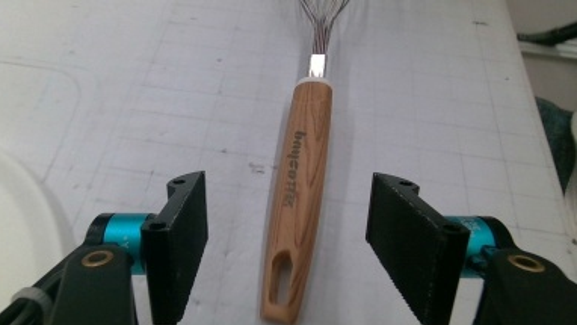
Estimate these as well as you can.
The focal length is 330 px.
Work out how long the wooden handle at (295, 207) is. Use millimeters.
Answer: 118 millimeters
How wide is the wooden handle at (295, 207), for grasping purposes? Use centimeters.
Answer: 2.1 centimeters
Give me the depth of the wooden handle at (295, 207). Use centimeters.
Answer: 14.8 centimeters
